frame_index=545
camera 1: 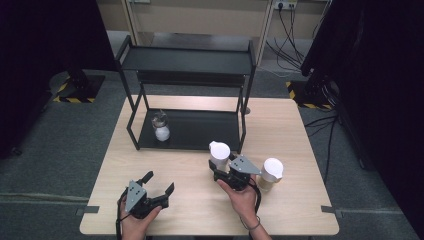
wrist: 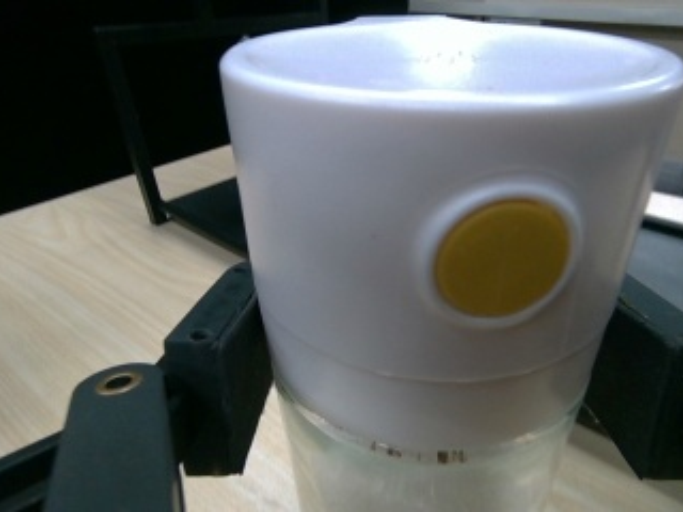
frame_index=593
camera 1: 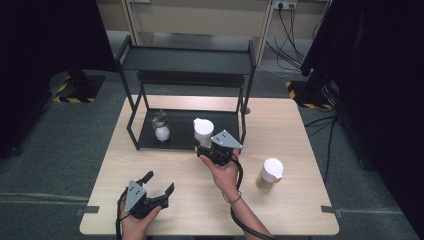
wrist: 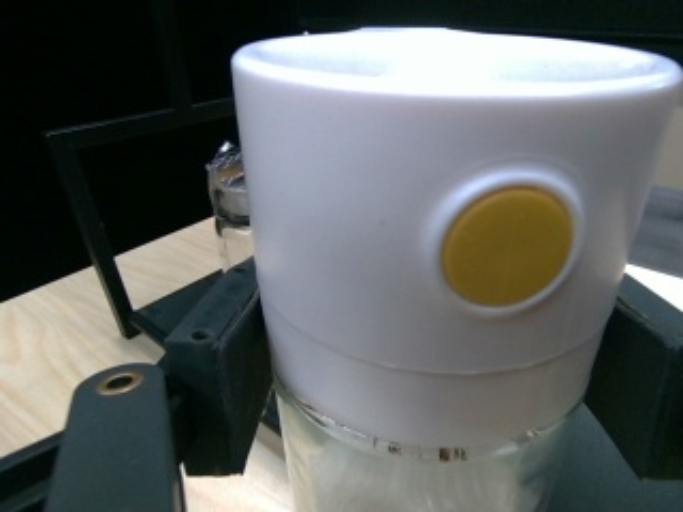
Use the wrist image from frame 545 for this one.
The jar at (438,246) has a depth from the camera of 39 mm.
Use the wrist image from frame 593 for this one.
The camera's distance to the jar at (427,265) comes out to 41 mm.
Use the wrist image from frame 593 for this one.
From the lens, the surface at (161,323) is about 313 mm away.
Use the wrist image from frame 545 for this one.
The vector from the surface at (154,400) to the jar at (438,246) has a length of 36 mm.
